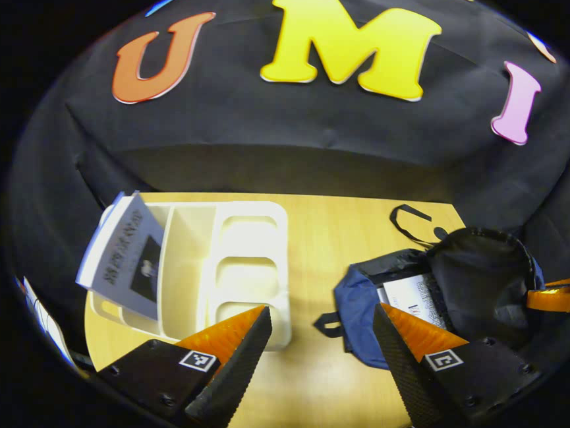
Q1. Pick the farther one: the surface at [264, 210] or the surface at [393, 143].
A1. The surface at [393, 143].

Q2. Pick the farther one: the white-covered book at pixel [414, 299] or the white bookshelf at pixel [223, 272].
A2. The white-covered book.

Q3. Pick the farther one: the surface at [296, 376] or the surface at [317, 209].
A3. The surface at [317, 209].

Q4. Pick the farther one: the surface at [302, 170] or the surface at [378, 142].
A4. The surface at [302, 170].

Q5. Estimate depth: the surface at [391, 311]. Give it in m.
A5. 0.112 m.

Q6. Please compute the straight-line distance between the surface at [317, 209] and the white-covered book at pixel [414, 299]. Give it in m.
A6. 0.344 m.

